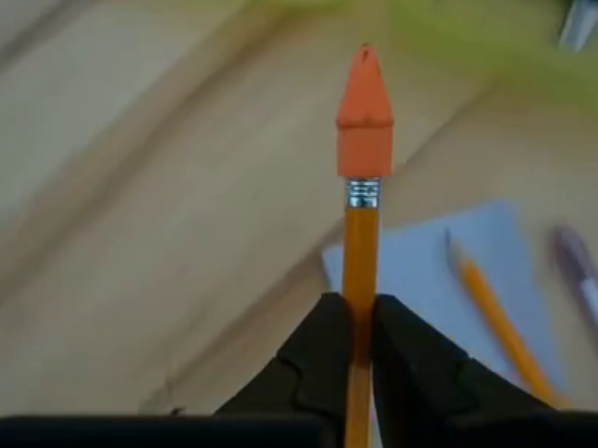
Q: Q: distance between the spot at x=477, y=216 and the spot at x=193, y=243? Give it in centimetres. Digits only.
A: 11.1
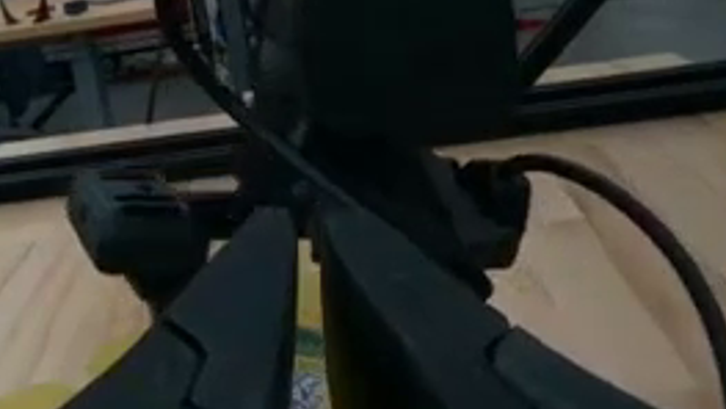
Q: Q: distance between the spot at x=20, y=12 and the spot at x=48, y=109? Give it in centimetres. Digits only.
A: 83.3
